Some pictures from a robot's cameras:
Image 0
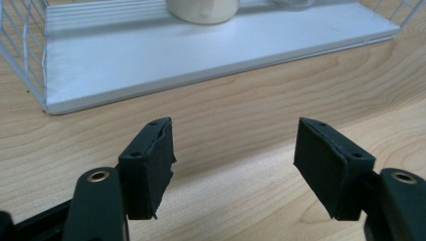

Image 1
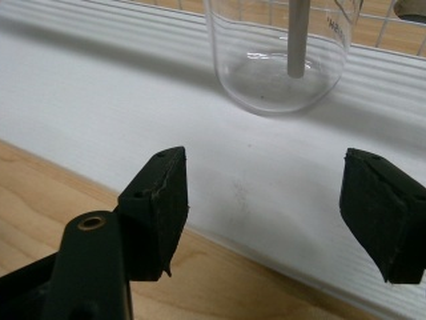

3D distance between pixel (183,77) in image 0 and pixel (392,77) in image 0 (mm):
226
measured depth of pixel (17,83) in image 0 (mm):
184
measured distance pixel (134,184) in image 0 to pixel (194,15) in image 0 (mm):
201
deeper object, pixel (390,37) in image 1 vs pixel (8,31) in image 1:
pixel (8,31) in image 1
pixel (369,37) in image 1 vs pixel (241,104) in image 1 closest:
pixel (241,104) in image 1
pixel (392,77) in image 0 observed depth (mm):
236
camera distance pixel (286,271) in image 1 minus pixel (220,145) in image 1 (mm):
-34
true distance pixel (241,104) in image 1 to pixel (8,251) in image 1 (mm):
143
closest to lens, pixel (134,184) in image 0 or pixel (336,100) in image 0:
pixel (134,184) in image 0
